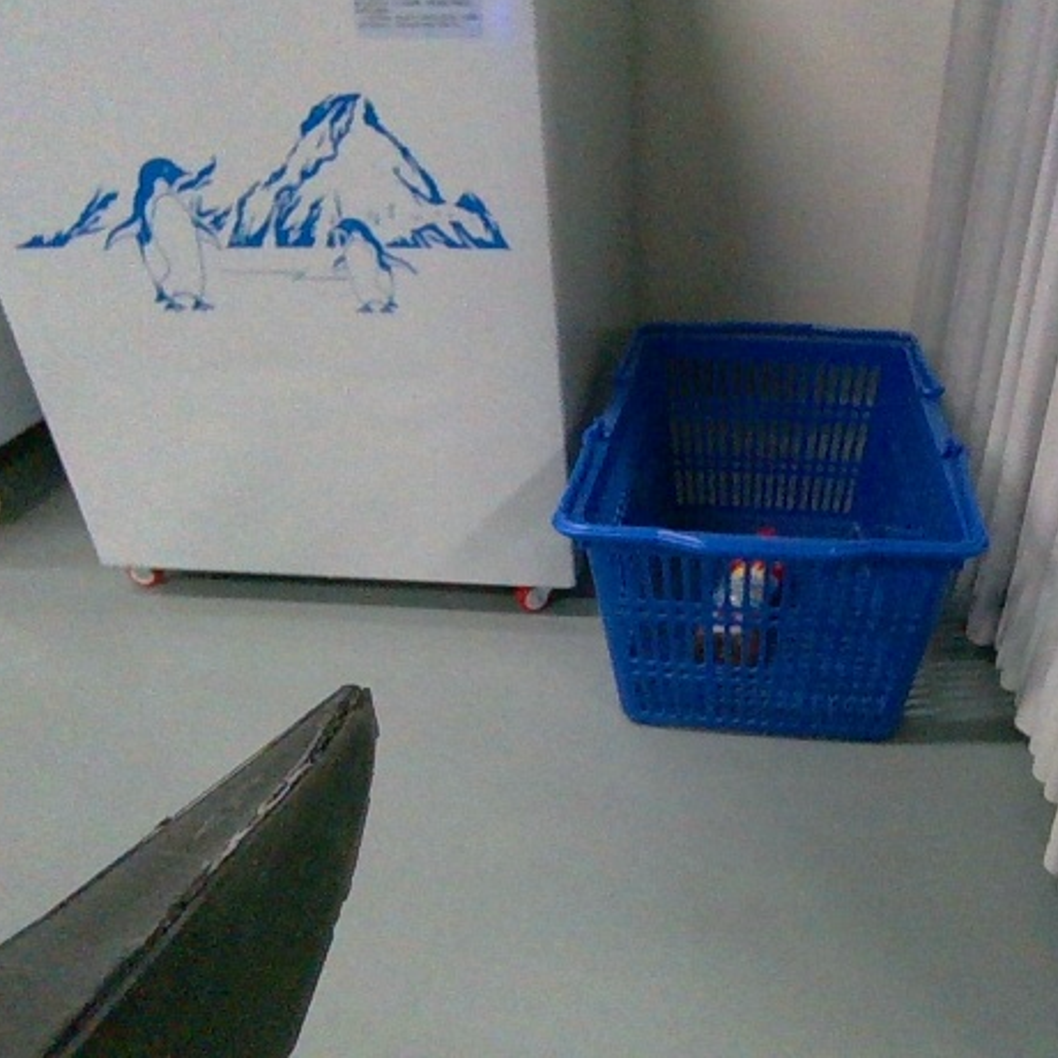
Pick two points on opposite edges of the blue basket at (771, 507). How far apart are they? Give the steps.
True size ≈ 32.8 cm
Opposite edges: (557, 514), (984, 543)
Apparent size = √((984 - 557)² + (543 - 514)²) = 428 px
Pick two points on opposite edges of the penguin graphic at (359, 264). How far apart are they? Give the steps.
True size ≈ 7.0 cm
Opposite edges: (329, 235), (392, 295)
Apparent size = √((392 - 329)² + (295 - 235)²) = 87 px
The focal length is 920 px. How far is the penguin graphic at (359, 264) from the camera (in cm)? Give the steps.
Depth = focal length · true size / apparent size = 920 · 7.0 / 87 = 74.0 cm
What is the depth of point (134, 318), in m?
0.805
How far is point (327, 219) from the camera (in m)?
0.755
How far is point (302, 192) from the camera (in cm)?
74.5
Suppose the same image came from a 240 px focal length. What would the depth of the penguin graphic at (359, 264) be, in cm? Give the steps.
Depth = focal length · true size / apparent size = 240 · 7.0 / 87 = 19.3 cm
